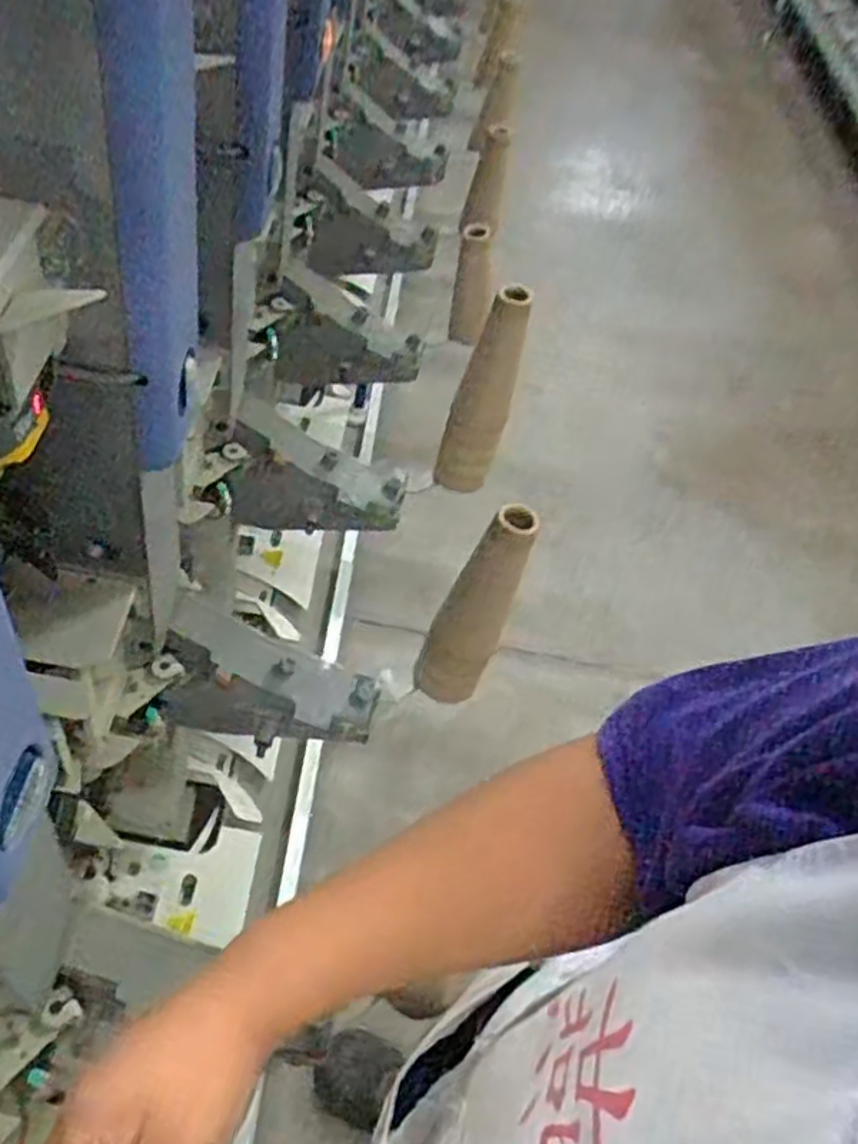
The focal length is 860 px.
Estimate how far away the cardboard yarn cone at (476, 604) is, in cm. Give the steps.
Opposite edges: (528, 507), (432, 699)
Physical span: about 21.2 cm
Apparent span = sqrt((528 - 432)^2 + (699 - 507)^2) = 215 px
Depth = focal length * physical span / apparent span = 860 * 21.2 / 215 = 84.8 cm
